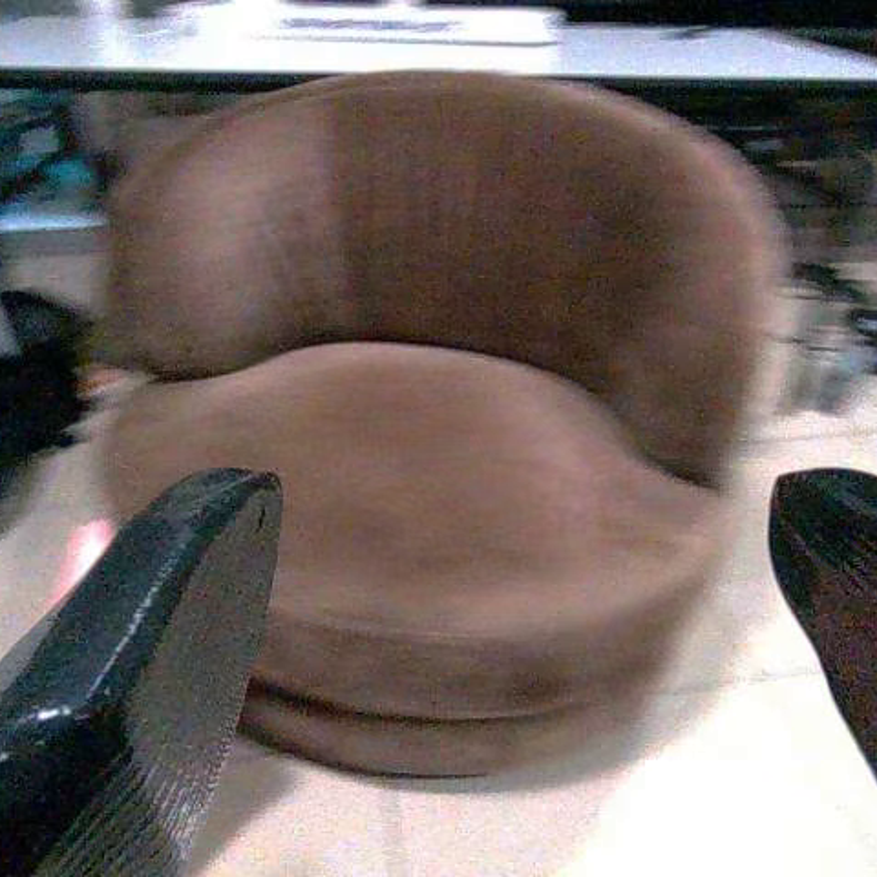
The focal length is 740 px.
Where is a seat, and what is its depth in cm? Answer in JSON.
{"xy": [426, 379], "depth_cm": 97.8}
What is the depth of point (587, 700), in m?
0.805
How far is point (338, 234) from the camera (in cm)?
103.2
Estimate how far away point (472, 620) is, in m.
0.690
